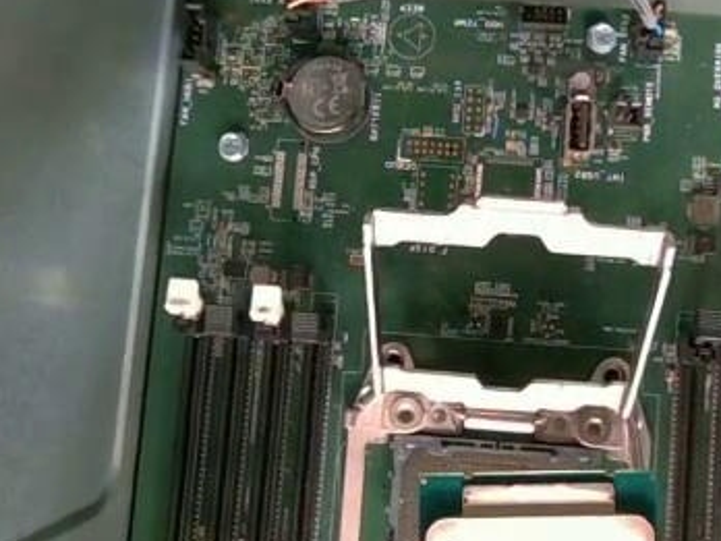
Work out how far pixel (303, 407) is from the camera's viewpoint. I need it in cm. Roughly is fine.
21 cm
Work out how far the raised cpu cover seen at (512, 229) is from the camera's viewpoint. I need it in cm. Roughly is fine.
16 cm
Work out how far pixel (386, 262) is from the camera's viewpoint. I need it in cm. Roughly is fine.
21 cm
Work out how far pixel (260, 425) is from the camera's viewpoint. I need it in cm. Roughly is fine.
21 cm
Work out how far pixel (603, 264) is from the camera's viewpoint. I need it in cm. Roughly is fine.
20 cm
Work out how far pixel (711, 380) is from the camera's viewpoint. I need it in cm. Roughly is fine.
19 cm
